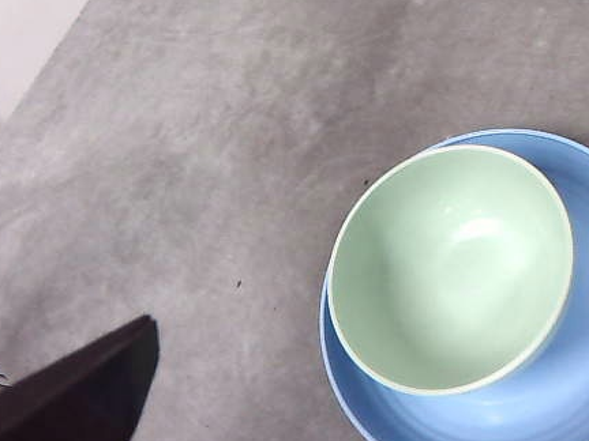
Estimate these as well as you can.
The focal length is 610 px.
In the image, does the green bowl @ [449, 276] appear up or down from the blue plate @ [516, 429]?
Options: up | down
up

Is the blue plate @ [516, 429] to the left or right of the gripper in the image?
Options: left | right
right

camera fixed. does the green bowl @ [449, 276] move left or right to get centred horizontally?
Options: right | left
left

